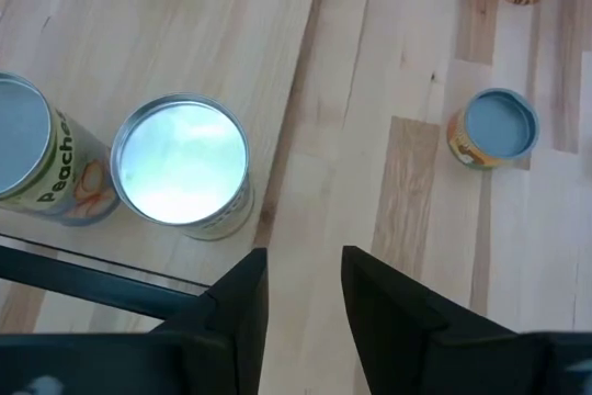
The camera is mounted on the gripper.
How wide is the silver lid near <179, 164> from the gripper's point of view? 6.6 cm.
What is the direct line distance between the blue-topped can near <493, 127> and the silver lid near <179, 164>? 27.6 cm.
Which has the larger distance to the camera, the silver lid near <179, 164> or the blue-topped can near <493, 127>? The blue-topped can.
